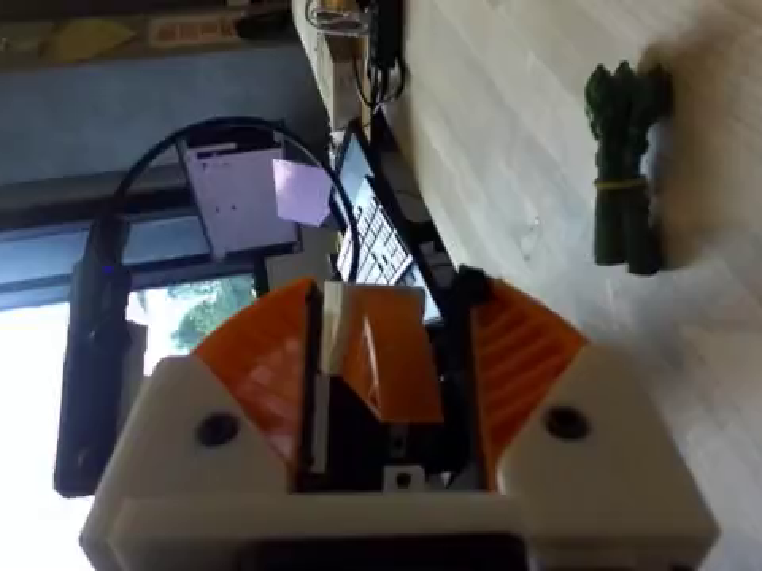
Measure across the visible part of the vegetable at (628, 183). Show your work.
Physical span ≈ 10.0 cm
Edge pixels: (628, 65), (628, 272)
Span in pixels = 272 − 65 = 207 px
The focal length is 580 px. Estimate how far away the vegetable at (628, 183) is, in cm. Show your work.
Distance = focal length × physical span / span in pixels = 580 × 10.0 / 207 = 28.0 cm
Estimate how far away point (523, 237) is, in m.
0.44
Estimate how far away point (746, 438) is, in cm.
24.9
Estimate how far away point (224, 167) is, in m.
2.92
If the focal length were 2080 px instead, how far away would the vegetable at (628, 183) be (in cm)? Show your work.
Distance = focal length × physical span / span in pixels = 2080 × 10.0 / 207 = 100.5 cm
